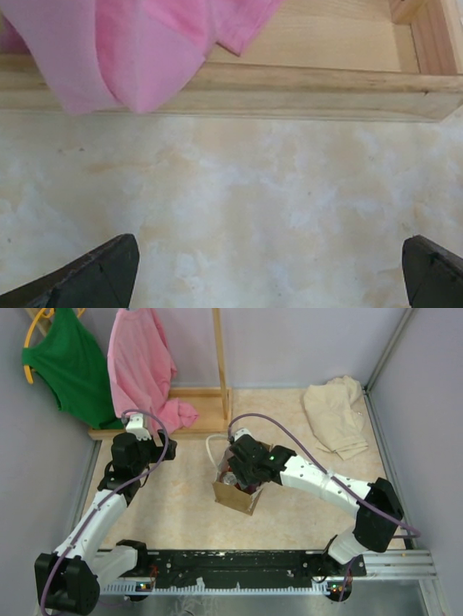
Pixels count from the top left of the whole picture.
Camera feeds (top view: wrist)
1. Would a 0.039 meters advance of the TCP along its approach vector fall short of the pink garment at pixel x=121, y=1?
Yes.
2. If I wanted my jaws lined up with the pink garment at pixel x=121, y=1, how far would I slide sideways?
0.057 meters left.
